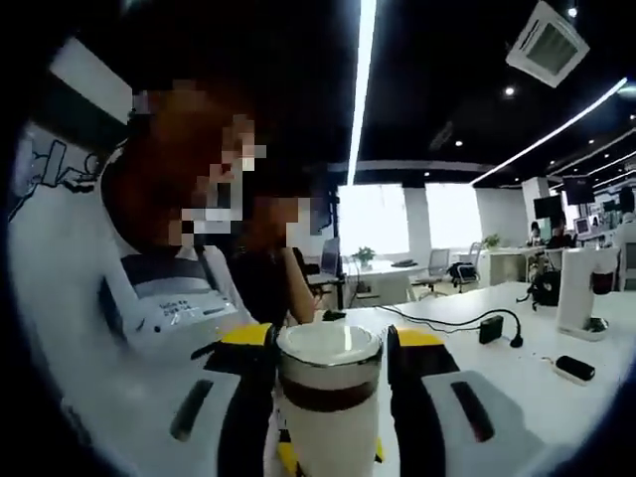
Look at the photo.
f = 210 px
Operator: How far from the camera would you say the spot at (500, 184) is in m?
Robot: 4.4
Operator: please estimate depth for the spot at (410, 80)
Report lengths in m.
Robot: 2.0
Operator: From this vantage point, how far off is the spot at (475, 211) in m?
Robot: 4.7
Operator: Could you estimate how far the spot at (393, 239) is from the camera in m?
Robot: 4.9
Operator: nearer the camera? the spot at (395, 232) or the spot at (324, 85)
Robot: spot at (324, 85)
